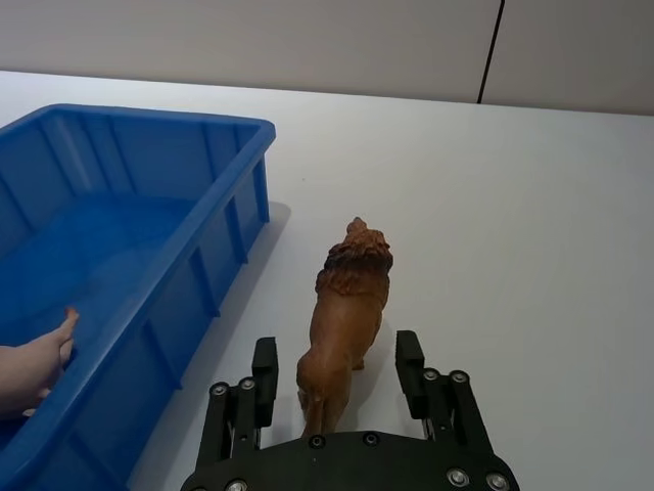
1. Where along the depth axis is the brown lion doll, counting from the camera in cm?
18 centimeters
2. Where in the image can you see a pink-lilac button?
I can't tell, because I don't see any pink-lilac button.
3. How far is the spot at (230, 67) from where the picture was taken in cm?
54 centimeters
